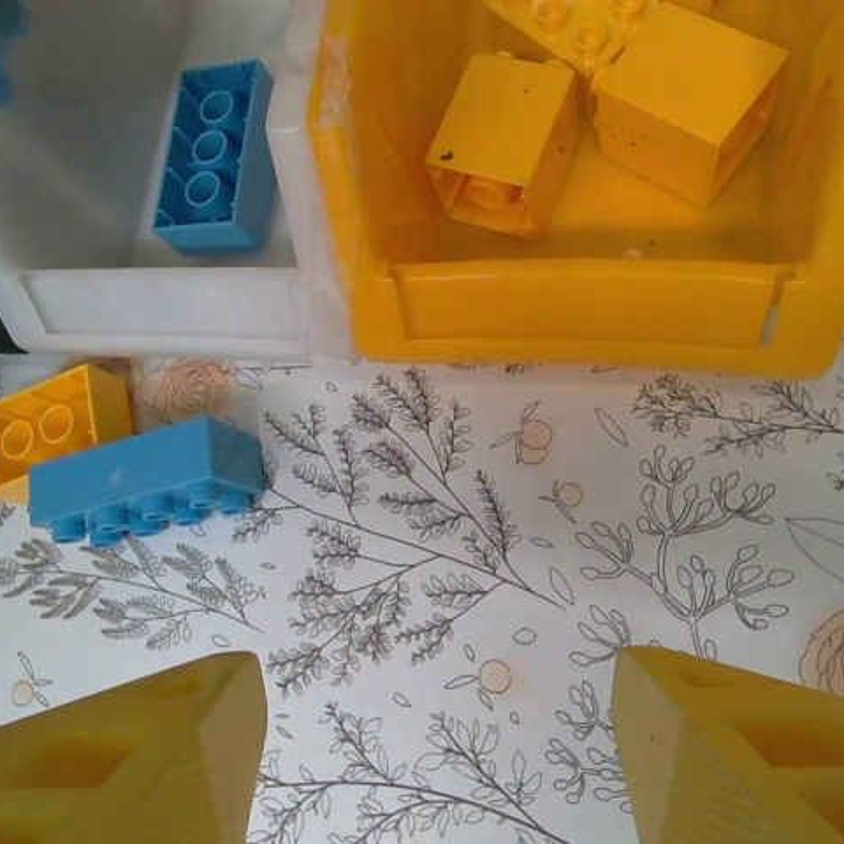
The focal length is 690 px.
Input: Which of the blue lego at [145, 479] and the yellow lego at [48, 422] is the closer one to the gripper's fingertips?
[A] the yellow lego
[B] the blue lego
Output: [B]
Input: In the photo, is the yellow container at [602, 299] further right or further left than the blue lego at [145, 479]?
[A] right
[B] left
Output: [A]
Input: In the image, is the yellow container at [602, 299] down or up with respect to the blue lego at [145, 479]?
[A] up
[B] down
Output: [A]
